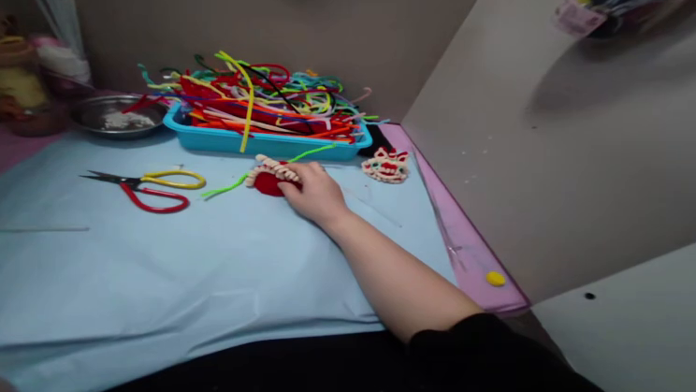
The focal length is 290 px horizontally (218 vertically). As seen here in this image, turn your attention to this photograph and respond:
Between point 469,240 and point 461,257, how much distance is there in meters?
0.051

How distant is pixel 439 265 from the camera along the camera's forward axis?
45.3 cm

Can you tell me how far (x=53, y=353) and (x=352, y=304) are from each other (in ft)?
0.937

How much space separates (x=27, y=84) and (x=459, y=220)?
722 millimetres

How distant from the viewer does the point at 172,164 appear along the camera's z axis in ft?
1.488

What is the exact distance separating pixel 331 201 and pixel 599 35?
1.243 ft

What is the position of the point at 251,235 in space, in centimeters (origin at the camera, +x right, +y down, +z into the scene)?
(-12.6, 6.6, 38.2)

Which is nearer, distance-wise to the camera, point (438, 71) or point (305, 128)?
point (305, 128)

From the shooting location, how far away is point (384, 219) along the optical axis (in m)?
0.486

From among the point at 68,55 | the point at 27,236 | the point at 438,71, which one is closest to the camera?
the point at 27,236

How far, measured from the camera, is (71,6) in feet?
1.320

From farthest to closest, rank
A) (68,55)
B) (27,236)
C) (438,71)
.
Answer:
(438,71) > (68,55) > (27,236)

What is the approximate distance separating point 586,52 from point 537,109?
0.097 meters

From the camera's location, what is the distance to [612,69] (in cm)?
33.5

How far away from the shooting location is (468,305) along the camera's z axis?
33.1cm

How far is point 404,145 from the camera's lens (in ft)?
2.278

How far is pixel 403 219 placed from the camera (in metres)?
0.503

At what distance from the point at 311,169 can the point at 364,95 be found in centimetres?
33.0

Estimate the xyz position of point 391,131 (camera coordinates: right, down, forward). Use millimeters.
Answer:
(109, -219, 733)

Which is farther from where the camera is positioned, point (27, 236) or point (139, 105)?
point (139, 105)

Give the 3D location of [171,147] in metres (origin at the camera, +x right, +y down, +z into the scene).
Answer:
(-0.312, -0.114, 0.488)

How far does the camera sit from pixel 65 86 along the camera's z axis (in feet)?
1.594
